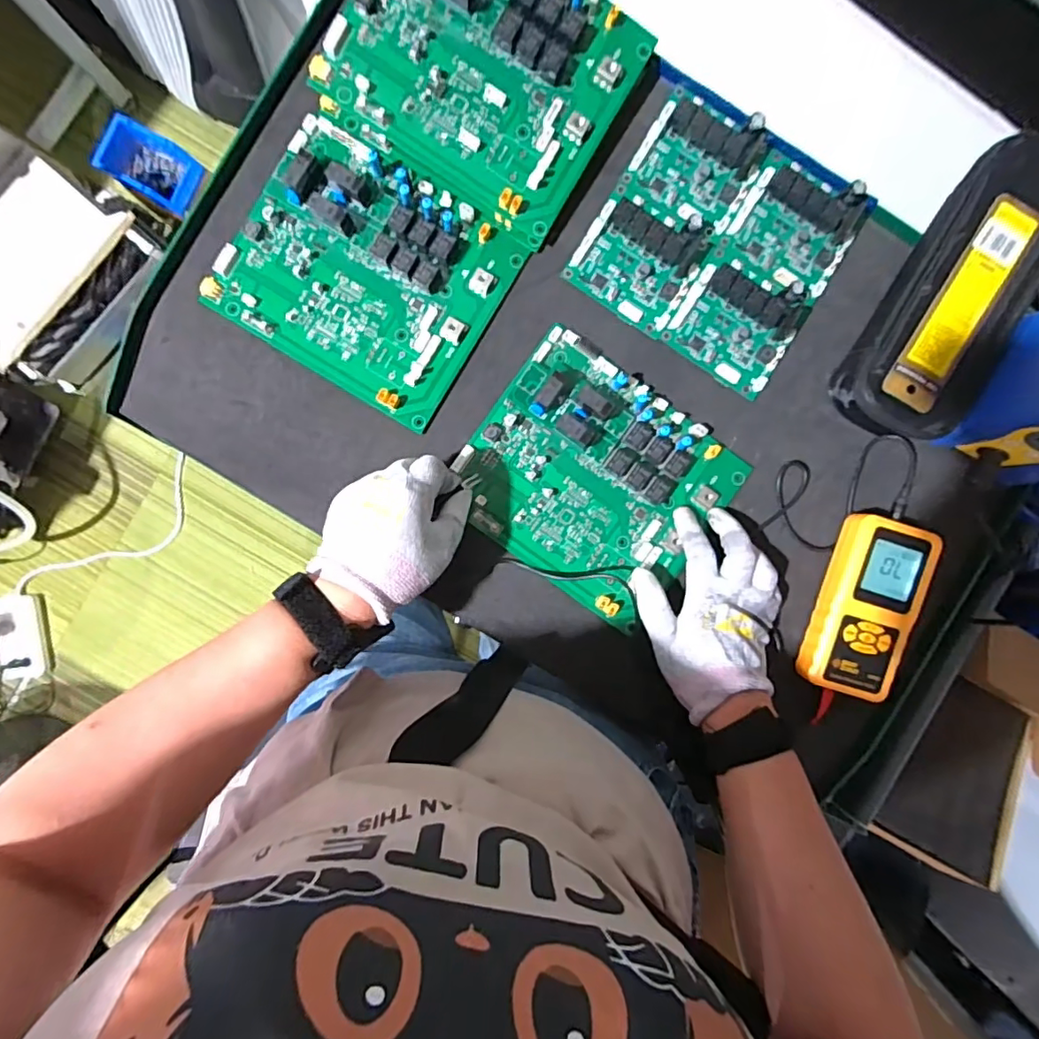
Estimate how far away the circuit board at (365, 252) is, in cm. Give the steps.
Edge pixels: (253, 204), (478, 339)
Actual size ≈ 20.5 cm
Apparent size = √((478 - 253)² + (339 - 204)²) = 262 px
Focal length ≈ 550 px
Distance = focal length × actual size / apparent size = 550 × 20.5 / 262 = 43.0 cm
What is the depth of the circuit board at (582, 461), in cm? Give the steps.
Edge pixels: (484, 419), (682, 567)
Actual size ≈ 19.7 cm
Apparent size = √((682 - 484)² + (567 - 419)²) = 247 px
Distance = focal length × actual size / apparent size = 550 × 19.7 / 247 = 43.9 cm
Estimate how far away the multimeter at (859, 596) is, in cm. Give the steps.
Edge pixels: (898, 520), (836, 692)
Actual size ≈ 14.8 cm
Apparent size = √((898 - 836)² + (692 - 520)²) = 183 px
Distance = focal length × actual size / apparent size = 550 × 14.8 / 183 = 44.5 cm
